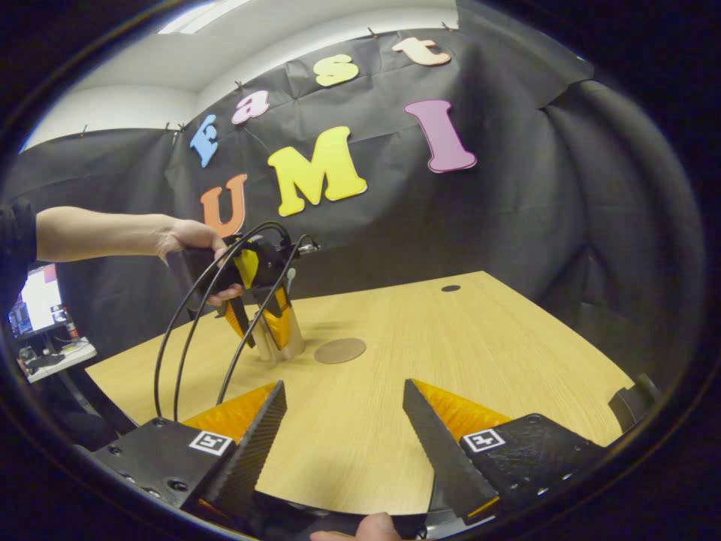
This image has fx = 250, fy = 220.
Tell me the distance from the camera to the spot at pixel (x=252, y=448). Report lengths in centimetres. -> The spot at pixel (x=252, y=448) sits about 6.9 cm away.
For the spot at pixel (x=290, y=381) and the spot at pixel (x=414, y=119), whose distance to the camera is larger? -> The spot at pixel (x=414, y=119) is the more distant one.
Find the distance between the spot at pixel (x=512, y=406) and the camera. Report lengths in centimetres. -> 15.4 cm or so.
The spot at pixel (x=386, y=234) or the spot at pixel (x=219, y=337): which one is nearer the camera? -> The spot at pixel (x=219, y=337) is the nearer one.
